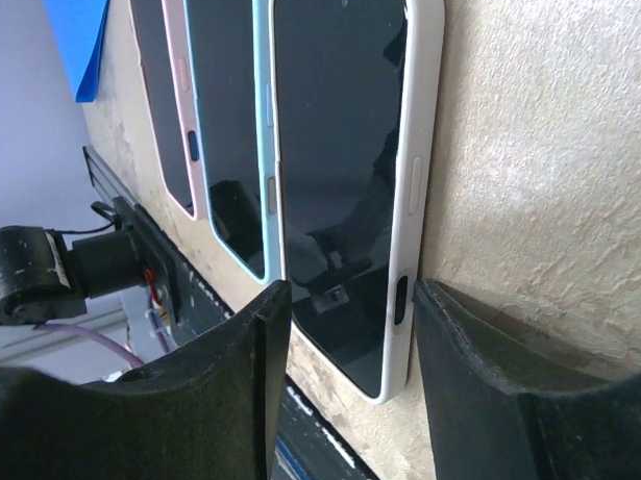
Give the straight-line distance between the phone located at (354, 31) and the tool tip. Measured from the fingertips, the phone located at (354, 31) is 7.8 centimeters away.
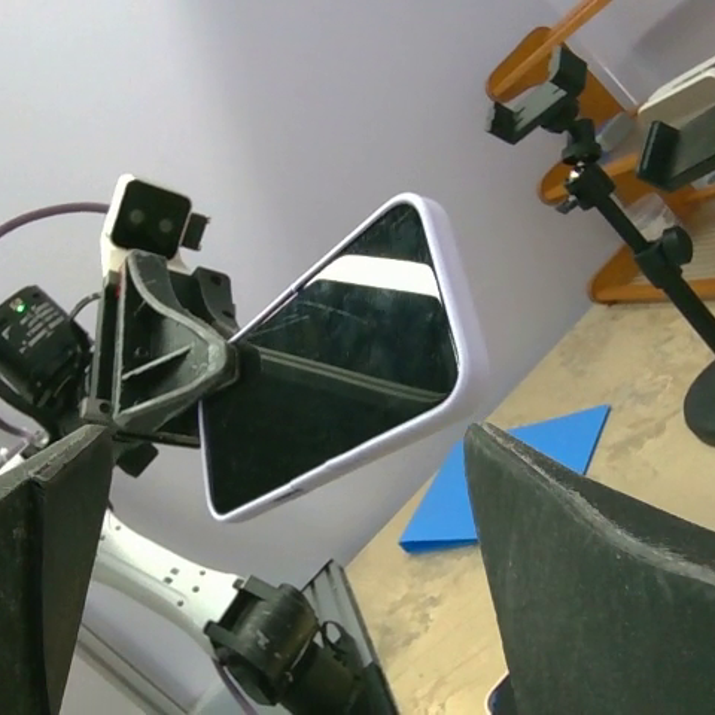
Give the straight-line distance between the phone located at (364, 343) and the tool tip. Measured from the fingertips, the phone located at (364, 343) is 7.0 centimeters away.
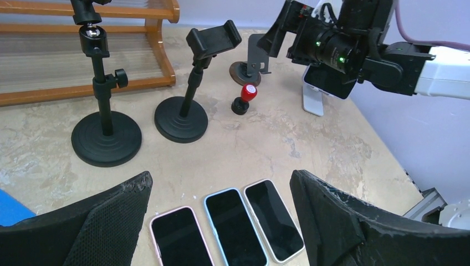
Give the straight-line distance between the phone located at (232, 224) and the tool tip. Measured from the fingertips, the phone located at (232, 224) is 30.6 centimeters away.
